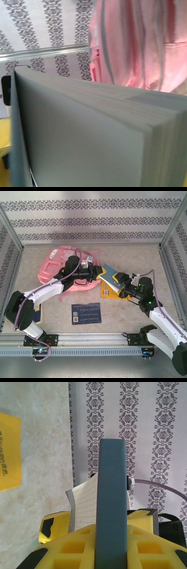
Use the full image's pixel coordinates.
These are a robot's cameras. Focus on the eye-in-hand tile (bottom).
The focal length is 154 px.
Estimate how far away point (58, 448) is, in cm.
49.7
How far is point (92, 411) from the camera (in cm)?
60.9
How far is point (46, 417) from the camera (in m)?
0.42
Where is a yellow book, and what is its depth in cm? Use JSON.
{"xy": [1, 452], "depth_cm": 27.8}
